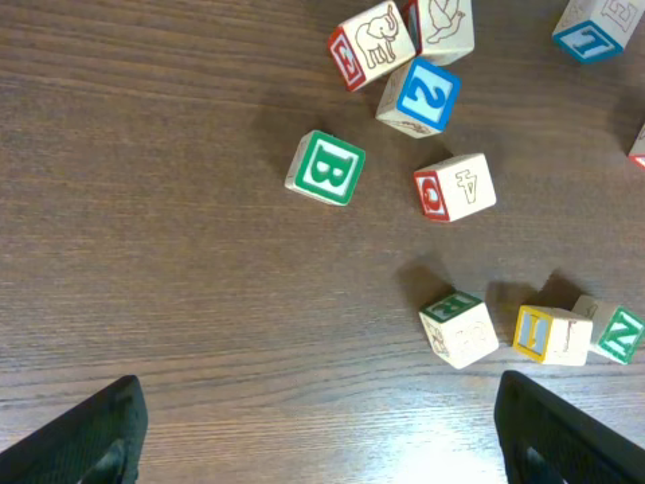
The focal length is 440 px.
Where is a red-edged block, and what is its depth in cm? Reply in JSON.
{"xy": [341, 49], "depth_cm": 22.6}
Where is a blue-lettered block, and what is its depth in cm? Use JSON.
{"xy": [598, 22], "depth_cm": 24.4}
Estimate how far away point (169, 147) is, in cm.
22.8
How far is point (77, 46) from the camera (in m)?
0.213
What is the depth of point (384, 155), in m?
0.255
